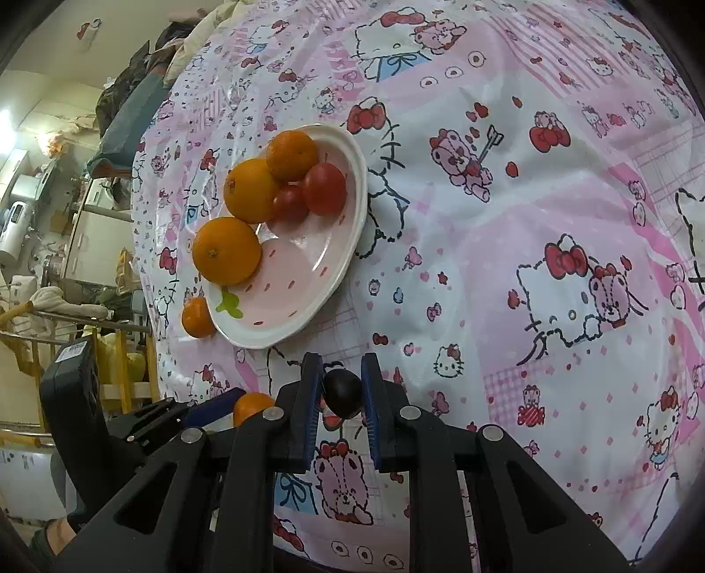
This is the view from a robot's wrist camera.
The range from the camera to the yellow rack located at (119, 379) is 47.3in.
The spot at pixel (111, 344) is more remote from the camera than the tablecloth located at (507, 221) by 47.0in.
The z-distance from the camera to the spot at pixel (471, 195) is 5.8in.
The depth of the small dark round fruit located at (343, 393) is 4.6in.
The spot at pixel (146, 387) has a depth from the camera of 50.2in.
